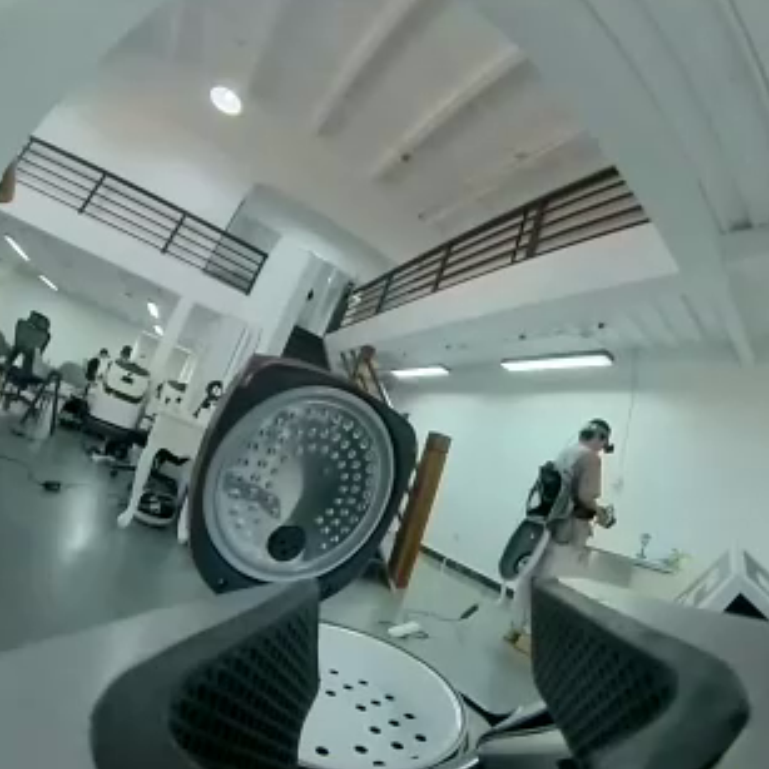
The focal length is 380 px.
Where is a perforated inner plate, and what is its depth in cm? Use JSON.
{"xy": [299, 482], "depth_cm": 40.6}
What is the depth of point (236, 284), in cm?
563.3
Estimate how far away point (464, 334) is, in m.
3.883
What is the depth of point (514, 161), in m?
5.404
